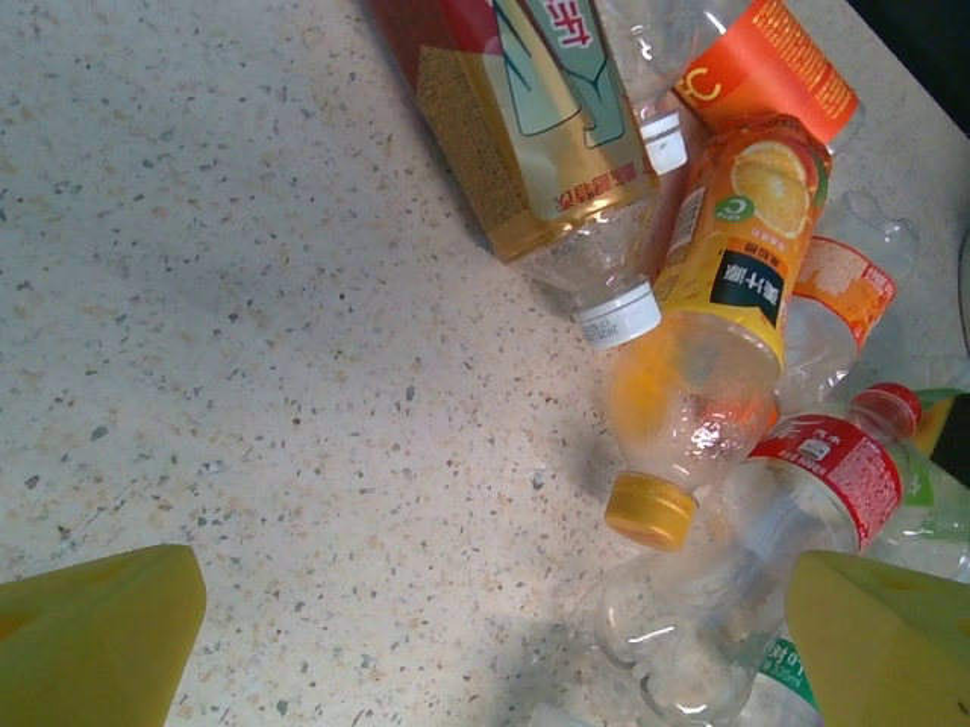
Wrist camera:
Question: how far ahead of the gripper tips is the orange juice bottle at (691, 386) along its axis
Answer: 12.2 cm.

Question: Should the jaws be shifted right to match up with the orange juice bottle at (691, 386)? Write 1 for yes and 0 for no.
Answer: 1

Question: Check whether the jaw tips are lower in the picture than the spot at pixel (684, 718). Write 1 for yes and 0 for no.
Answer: 0.

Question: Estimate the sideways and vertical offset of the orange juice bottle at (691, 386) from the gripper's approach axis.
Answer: 7.2 cm to the right / 3.3 cm down.

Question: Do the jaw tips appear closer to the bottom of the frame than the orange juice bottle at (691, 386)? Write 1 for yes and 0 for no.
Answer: 1.

